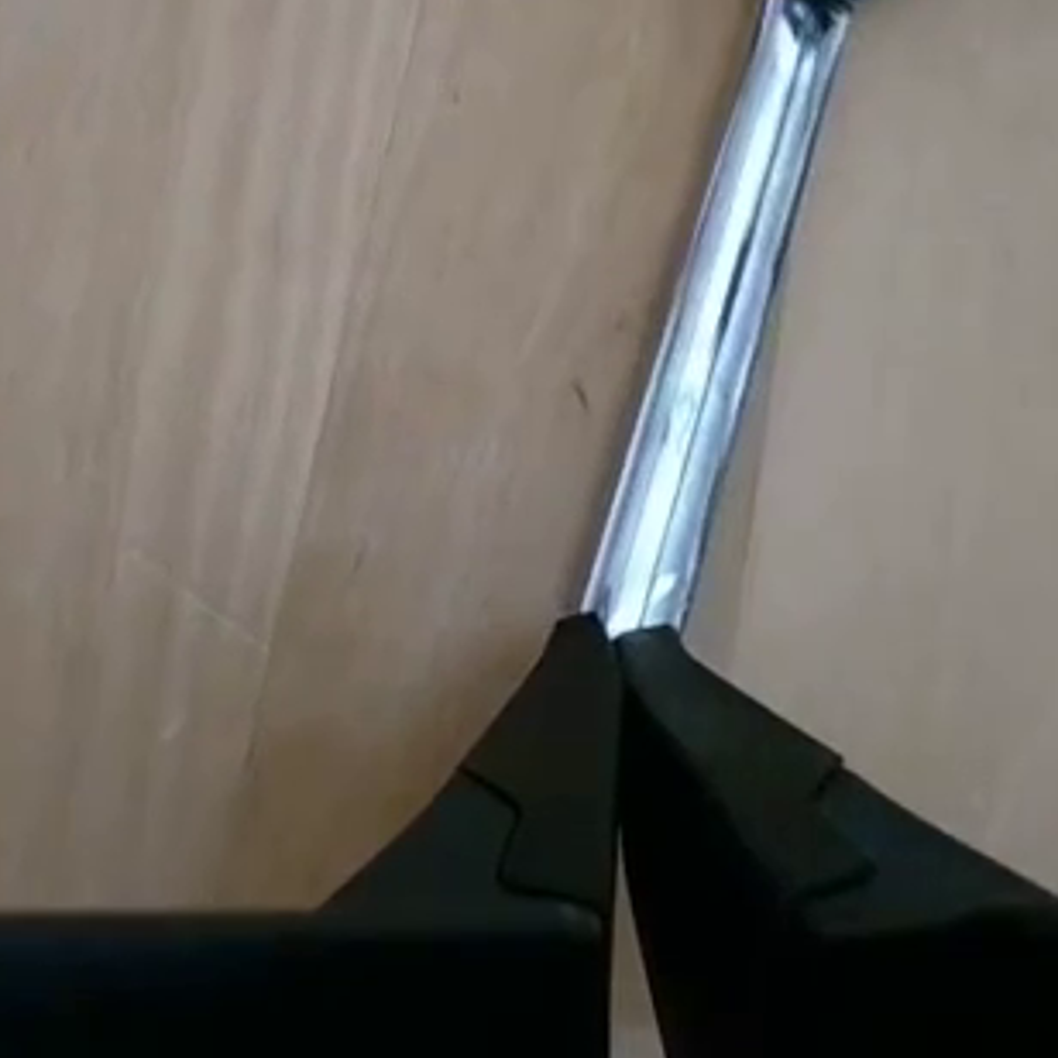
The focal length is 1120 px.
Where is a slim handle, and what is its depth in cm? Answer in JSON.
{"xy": [644, 578], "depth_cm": 9.5}
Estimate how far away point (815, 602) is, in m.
0.098
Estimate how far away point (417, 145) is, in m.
0.095
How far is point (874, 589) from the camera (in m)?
0.099
